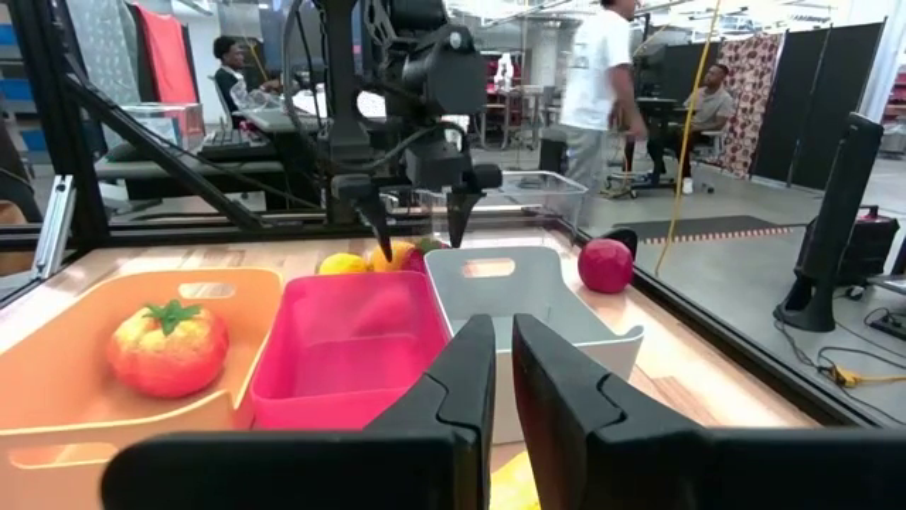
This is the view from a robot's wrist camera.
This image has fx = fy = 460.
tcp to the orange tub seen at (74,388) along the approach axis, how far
~17.2 centimeters
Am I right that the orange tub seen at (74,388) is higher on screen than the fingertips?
no
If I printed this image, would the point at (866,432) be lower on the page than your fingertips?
yes
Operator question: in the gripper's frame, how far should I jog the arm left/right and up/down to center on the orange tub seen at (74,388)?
left by 28.3 centimeters; down by 14.3 centimeters
